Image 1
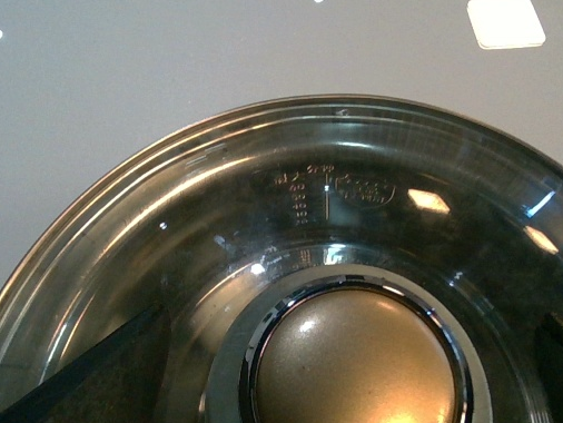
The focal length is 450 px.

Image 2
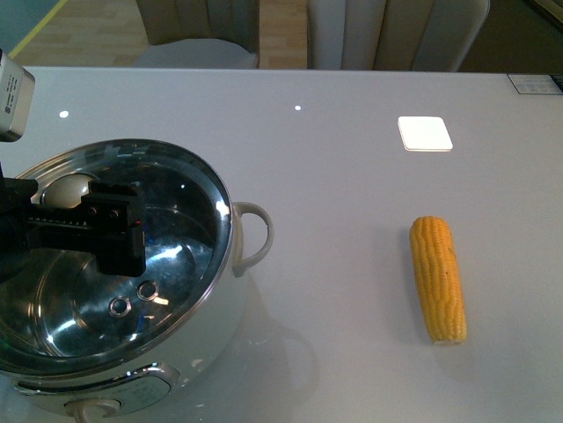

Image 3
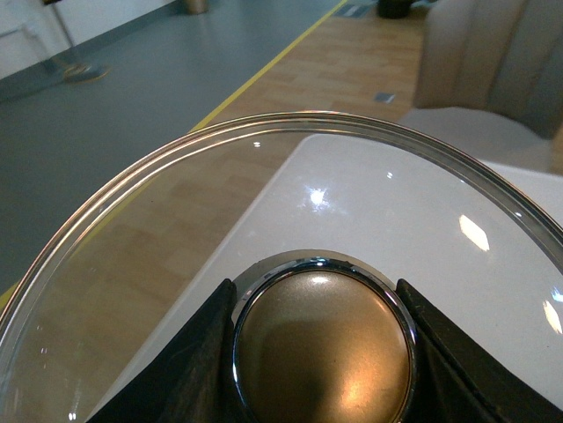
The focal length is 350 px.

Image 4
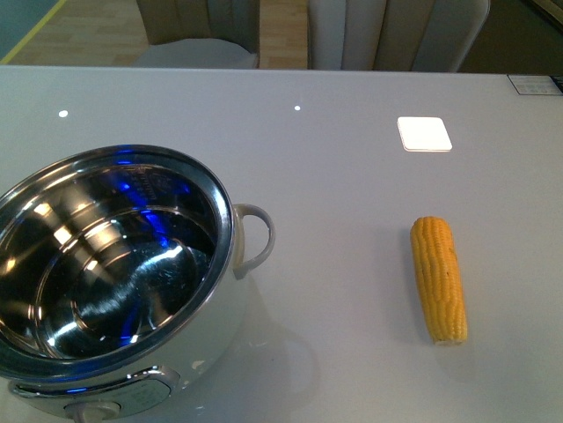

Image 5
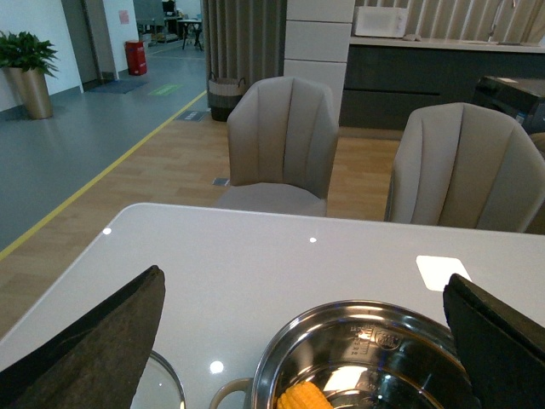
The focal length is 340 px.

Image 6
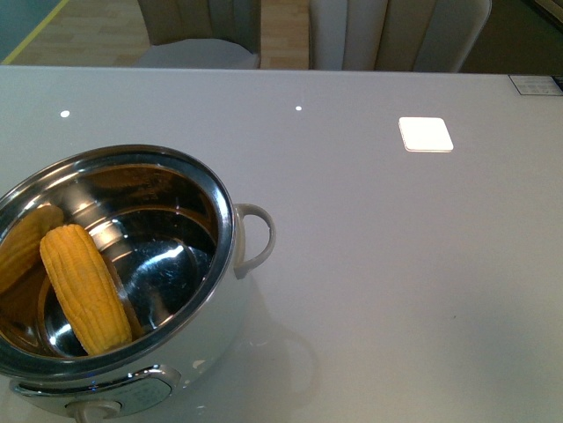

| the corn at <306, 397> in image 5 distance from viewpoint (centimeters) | 33.3 |
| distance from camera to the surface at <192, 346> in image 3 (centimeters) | 6.9 |
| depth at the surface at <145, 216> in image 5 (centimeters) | 79.3 |
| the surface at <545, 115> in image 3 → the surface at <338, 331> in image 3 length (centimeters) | 130.0 |
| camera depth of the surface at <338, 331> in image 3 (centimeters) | 8.0 |
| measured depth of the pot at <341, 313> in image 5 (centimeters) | 36.7 |
